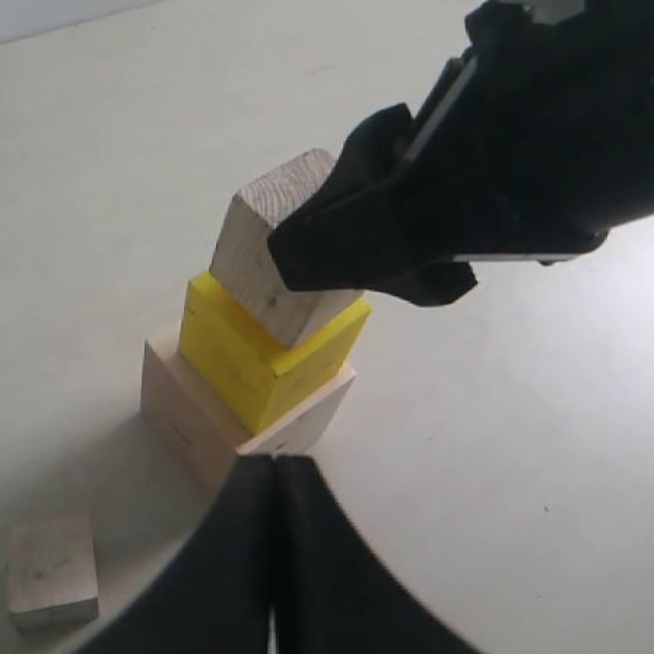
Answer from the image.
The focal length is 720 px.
Query: Looking at the wood block at (50, 570), how wide is it?
Result: 39 mm
